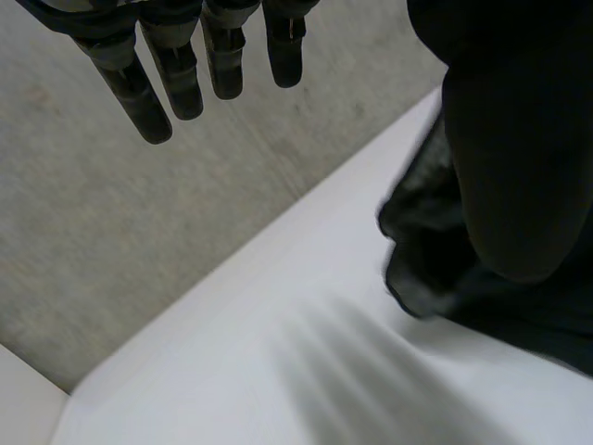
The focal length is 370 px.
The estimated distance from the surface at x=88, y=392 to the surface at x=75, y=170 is 0.370 metres.
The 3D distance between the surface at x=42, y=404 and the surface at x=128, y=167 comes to 0.408 metres.
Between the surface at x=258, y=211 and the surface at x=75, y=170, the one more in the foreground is the surface at x=75, y=170.
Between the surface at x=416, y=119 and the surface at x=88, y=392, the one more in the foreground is the surface at x=88, y=392.
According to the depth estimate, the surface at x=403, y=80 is 0.765 metres from the camera.
